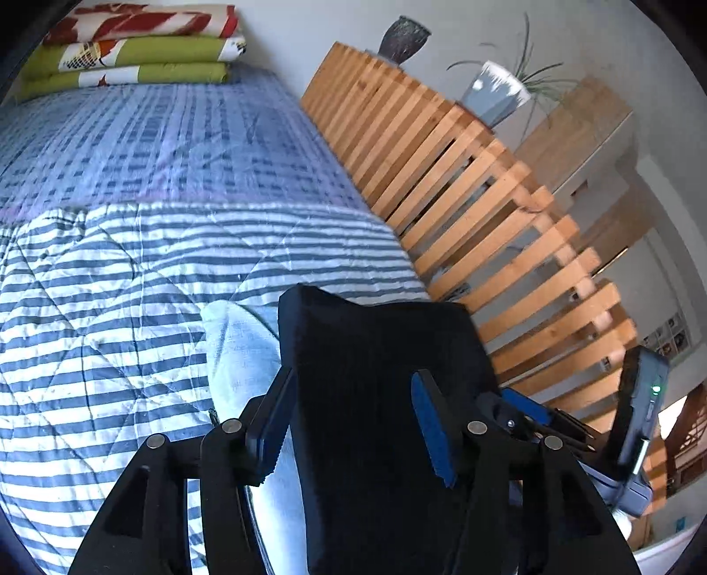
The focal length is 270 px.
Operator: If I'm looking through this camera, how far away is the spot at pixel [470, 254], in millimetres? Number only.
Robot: 421
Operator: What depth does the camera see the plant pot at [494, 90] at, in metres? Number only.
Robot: 0.420
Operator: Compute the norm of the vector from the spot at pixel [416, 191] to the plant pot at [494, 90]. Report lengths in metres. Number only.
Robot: 0.339
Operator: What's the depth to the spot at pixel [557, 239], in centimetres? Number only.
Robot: 30.3
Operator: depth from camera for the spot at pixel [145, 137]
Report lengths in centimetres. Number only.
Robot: 36.3
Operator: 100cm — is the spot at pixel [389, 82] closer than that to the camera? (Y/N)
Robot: Y
